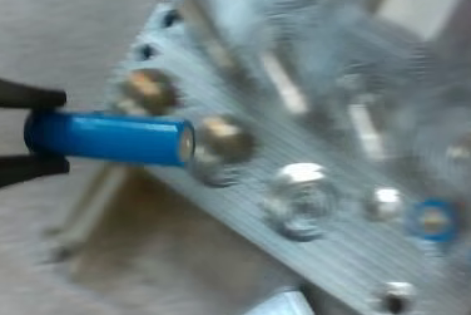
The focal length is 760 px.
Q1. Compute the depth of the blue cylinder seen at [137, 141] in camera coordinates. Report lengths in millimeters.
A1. 285

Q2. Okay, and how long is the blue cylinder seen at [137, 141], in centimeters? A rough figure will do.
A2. 7

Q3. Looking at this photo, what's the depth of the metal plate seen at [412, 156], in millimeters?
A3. 375

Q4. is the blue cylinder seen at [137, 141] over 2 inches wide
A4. no

